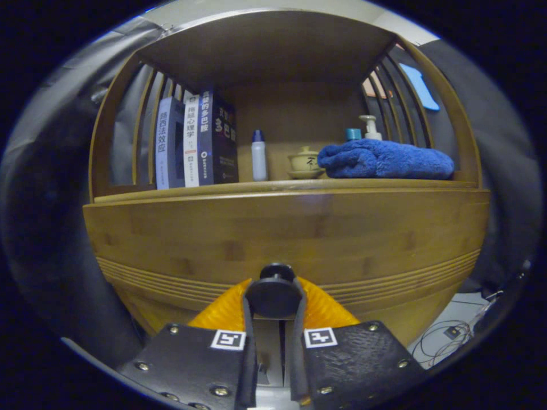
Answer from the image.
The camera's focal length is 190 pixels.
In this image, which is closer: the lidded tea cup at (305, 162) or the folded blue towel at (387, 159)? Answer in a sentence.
I'd say the folded blue towel.
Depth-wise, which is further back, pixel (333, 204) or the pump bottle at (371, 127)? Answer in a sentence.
My answer is the pump bottle at (371, 127).
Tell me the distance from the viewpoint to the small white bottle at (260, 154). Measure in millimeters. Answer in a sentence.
It's roughly 397 mm from the lens.
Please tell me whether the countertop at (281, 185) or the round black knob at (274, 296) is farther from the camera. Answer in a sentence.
That's the countertop.
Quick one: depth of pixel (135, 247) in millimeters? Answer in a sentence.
It's about 157 mm away.
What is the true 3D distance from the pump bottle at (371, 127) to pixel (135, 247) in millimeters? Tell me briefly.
Around 522 mm.
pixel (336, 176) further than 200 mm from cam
yes
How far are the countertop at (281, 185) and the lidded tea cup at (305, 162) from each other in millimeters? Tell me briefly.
About 244 mm.
